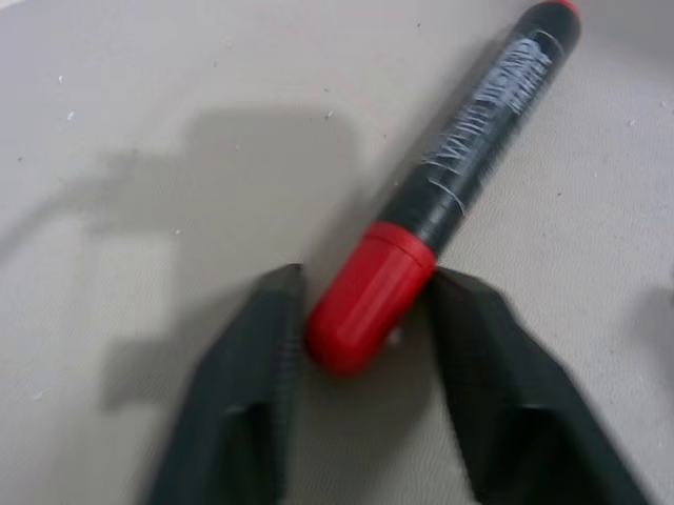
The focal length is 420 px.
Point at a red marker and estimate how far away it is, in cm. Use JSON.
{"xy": [390, 267], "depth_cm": 8.8}
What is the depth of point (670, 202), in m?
0.11
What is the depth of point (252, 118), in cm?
12.2
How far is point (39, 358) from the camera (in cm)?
9.5
